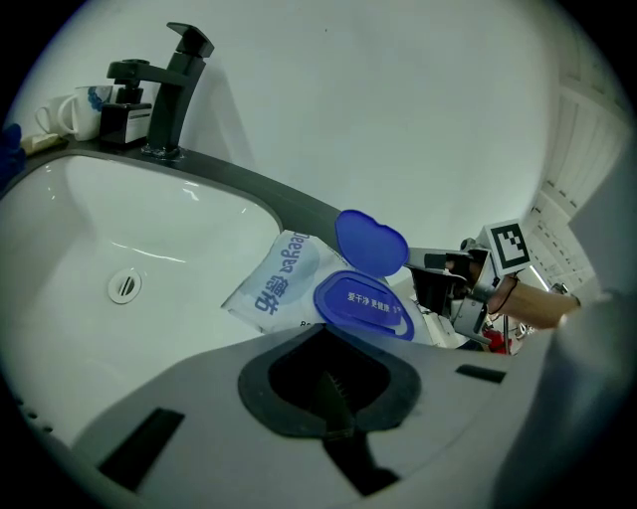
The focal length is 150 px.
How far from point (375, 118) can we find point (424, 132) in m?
0.15

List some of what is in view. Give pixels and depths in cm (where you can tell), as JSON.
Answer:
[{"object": "wet wipes pack", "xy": [280, 281], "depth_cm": 10.1}, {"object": "black tap", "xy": [179, 84]}, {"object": "white sink basin", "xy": [69, 239]}]

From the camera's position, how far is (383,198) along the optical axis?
38.9 centimetres

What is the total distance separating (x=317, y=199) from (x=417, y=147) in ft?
0.96

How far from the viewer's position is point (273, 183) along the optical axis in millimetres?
270

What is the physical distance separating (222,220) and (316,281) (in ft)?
0.58

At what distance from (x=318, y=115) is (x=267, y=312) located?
315 mm

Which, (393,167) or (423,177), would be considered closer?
(393,167)

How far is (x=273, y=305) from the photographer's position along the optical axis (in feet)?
0.29

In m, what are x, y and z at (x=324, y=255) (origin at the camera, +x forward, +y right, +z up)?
(0.140, 0.005, -0.002)

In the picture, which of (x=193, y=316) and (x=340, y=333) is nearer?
(x=340, y=333)

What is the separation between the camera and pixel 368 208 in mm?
401

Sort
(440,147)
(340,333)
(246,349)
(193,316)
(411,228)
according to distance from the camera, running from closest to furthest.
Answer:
(246,349) → (340,333) → (193,316) → (440,147) → (411,228)

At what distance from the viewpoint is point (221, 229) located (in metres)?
0.20

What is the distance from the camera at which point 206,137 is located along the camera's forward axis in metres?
0.19

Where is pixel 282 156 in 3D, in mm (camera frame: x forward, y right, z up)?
(254, -73, 187)

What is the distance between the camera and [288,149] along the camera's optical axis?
0.813 feet

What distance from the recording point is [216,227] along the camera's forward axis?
195 mm
